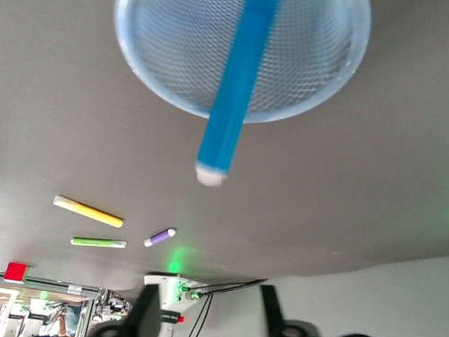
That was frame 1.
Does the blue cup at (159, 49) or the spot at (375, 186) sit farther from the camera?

The spot at (375, 186)

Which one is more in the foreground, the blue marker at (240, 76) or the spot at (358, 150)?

The blue marker at (240, 76)

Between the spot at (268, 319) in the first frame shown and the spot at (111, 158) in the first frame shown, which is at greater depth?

The spot at (111, 158) in the first frame shown

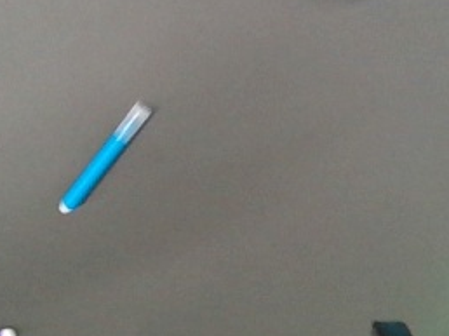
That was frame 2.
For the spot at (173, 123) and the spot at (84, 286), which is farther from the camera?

The spot at (84, 286)

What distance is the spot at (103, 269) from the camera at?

679 millimeters

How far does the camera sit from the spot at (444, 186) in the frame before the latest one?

425 millimeters

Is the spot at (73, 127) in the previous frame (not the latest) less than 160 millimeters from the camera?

Nope

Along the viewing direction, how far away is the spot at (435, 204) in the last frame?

620 millimeters

